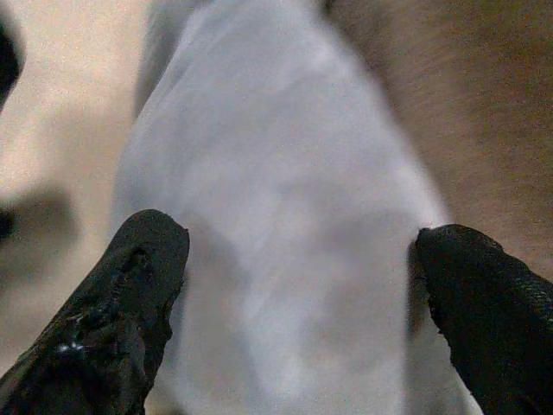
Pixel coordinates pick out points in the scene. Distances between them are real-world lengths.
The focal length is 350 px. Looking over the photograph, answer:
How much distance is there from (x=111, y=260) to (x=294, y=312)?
51 mm

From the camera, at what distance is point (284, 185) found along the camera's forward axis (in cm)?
11.5

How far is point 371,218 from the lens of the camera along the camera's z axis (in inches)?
4.23

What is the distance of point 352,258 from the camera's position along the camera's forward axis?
0.339ft

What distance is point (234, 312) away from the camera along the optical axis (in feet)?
0.334

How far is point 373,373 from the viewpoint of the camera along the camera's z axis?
93mm

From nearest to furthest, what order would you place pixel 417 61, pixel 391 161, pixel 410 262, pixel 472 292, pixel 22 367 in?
pixel 22 367, pixel 472 292, pixel 410 262, pixel 391 161, pixel 417 61

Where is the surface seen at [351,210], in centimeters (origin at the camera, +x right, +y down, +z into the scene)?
(2.3, 0.2, 10.9)

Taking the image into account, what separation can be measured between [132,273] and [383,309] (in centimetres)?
6.6

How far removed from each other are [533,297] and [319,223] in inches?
2.25

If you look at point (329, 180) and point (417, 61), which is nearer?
point (329, 180)

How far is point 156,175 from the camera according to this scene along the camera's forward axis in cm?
13.6

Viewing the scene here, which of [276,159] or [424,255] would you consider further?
[276,159]

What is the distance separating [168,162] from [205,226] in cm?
3.3

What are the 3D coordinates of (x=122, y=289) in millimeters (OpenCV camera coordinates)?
(-29, 16, 65)

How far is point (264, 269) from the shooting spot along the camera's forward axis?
10.6 centimetres

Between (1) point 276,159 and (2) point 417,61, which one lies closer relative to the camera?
(1) point 276,159

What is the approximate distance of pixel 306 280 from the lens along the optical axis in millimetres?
102

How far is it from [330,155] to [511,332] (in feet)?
0.234

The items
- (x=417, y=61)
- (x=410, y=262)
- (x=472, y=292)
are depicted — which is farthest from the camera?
(x=417, y=61)

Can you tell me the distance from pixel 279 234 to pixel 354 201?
0.026 m

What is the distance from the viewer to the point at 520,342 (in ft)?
0.205

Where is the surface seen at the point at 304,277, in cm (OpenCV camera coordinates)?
(0.8, 2.1, 10.3)
